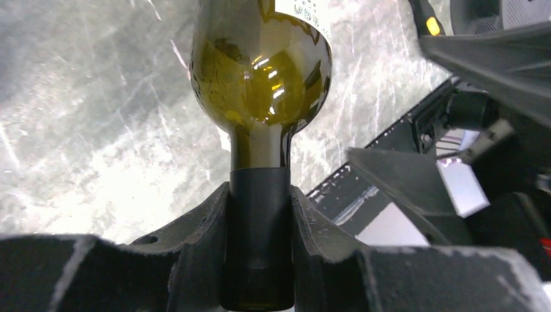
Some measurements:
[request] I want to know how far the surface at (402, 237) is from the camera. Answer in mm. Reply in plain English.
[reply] The surface at (402, 237) sits about 484 mm away.
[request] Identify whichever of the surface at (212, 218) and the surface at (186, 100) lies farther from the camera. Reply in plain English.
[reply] The surface at (186, 100) sits farther back.
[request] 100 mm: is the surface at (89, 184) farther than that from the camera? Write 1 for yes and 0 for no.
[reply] 1
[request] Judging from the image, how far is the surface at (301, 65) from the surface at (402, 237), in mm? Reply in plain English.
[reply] About 457 mm.
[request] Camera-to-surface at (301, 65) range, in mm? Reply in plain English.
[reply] I'd say 120 mm.
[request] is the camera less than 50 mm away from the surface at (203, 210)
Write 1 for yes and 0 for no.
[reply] 0
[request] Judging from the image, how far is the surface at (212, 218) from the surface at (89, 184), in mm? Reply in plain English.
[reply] Approximately 181 mm.
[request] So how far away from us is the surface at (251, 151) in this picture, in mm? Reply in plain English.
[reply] Depth: 120 mm.
